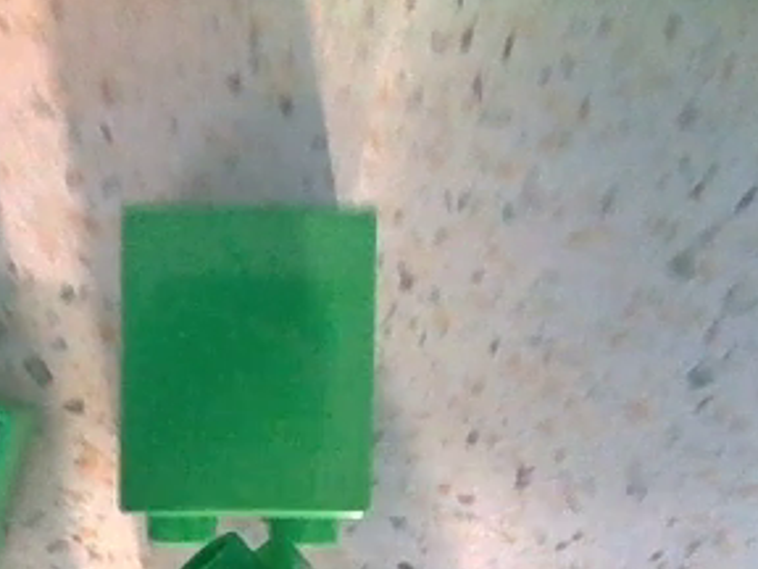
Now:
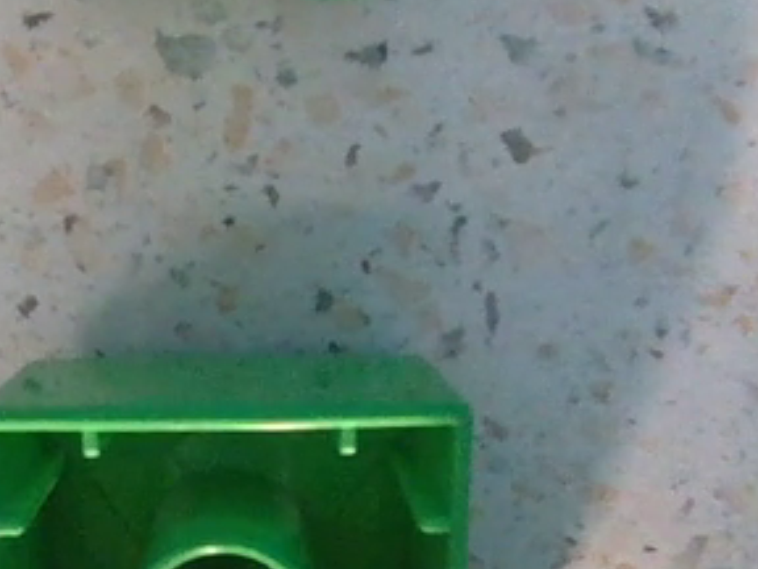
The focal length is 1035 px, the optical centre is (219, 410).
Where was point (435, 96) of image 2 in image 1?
[361, 551]
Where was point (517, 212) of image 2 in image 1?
out of view
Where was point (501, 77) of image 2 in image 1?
[392, 538]
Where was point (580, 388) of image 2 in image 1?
out of view
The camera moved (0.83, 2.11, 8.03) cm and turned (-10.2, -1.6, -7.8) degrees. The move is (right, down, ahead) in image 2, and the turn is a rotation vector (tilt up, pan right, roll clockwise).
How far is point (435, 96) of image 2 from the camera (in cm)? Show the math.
In image 1: (361, 551)
Lens distortion: small
Without the rotation = (361, 551) rotated by (10.2, 1.6, 7.8) degrees = (381, 386)
Disparity in y = 386 - 96 = 290 px
Pixels from centre = 386 - 410 = -24 px
Depth = (focal length * move down - pixels from centre * move ahead) / disparity = (1035 * 2.11 - (-24) * 8.03) / 290 = (2183.85 - (-192.72)) / 290 = 2376.57 / 290 = 8.2 cm
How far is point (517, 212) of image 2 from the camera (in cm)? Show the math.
In image 1: out of view, so can't triangulate
Depth by eye ~ 8.3 cm
